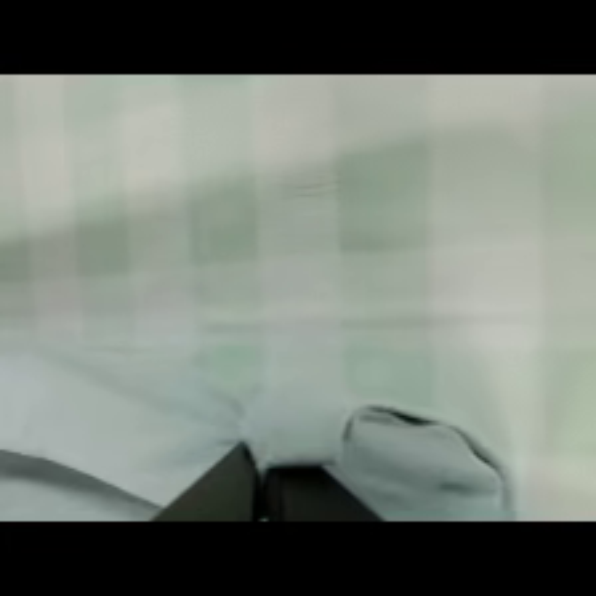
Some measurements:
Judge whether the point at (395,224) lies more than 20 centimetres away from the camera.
Yes.
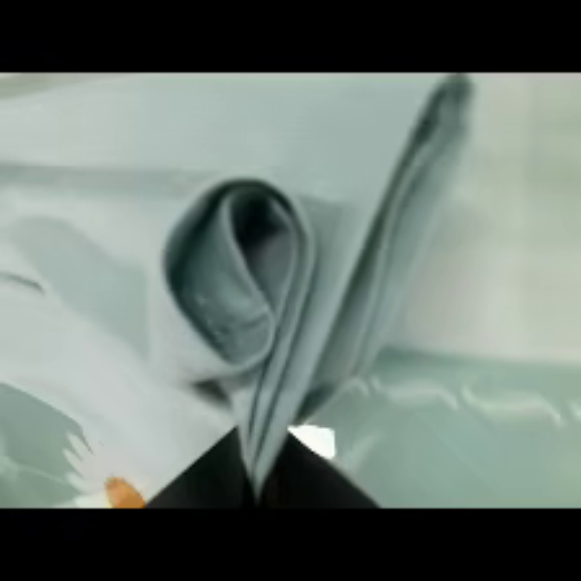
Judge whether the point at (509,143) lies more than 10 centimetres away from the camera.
Yes.
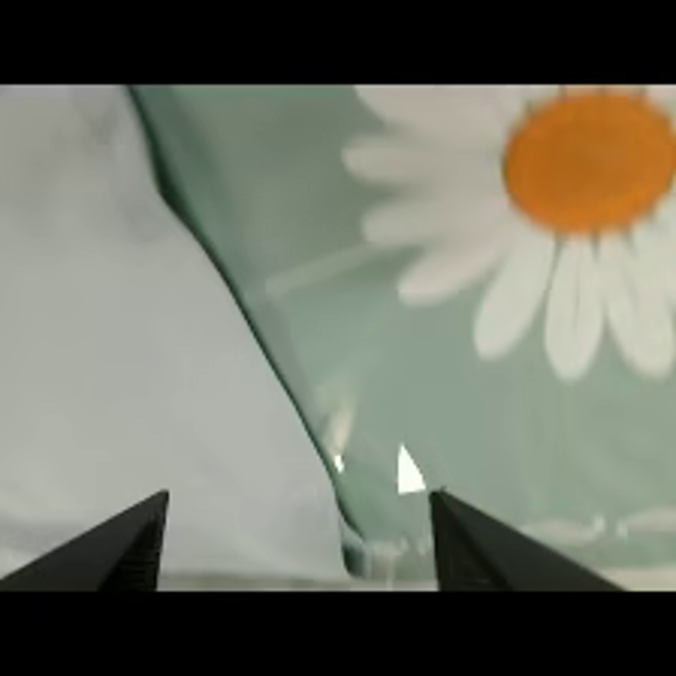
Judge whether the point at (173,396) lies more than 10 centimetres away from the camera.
Yes.
